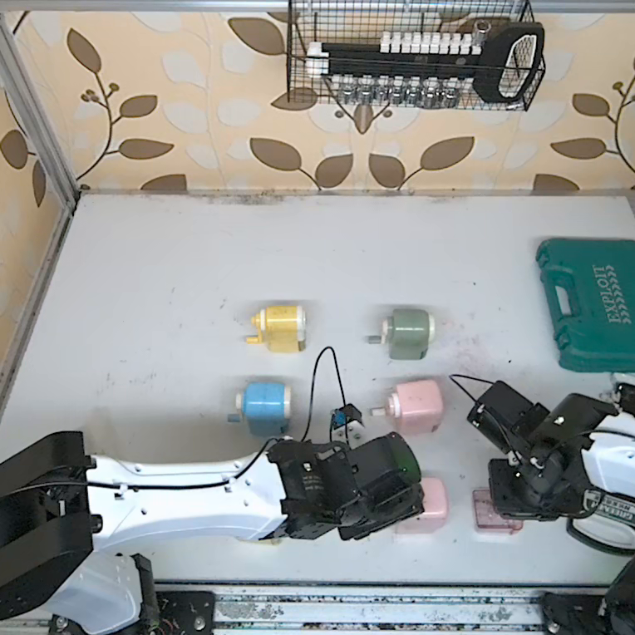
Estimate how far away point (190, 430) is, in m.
0.911
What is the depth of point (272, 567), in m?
0.808
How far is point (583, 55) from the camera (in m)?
1.021
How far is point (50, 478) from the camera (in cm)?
44.7
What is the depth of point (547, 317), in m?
1.042
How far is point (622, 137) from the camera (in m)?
1.158
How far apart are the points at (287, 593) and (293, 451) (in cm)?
31.2
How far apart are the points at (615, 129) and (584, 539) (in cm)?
72.5
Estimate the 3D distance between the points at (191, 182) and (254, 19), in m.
0.389
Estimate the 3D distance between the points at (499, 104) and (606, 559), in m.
0.644
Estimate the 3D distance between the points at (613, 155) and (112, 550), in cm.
111.6
